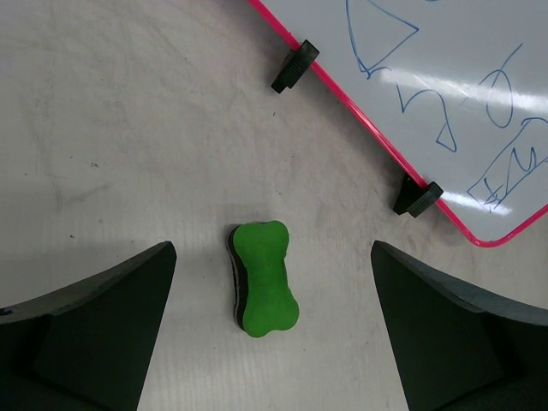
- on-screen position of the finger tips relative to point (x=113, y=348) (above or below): Above.
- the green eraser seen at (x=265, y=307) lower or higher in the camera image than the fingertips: Lower.
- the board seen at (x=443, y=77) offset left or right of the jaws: 12.3 cm to the right.
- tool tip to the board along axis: 14.7 cm.
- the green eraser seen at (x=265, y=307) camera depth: 21.3 cm.
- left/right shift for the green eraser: 0.5 cm to the left.
